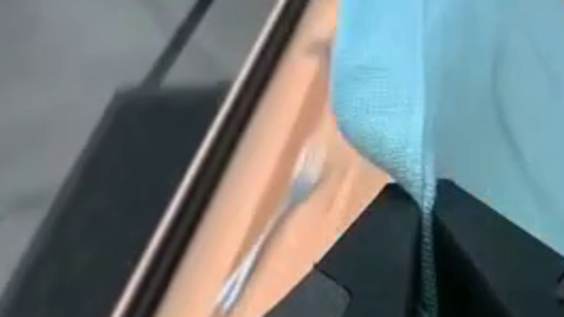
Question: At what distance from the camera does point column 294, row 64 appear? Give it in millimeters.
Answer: It's roughly 806 mm from the lens.

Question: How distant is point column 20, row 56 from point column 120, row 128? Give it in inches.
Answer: My estimate is 57.9 in.

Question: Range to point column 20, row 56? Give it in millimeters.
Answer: Estimated at 2462 mm.

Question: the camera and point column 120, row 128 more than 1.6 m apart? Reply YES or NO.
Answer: NO.

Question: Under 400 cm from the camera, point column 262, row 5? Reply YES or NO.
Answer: YES.

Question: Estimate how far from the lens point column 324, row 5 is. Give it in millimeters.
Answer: Roughly 863 mm from the viewpoint.

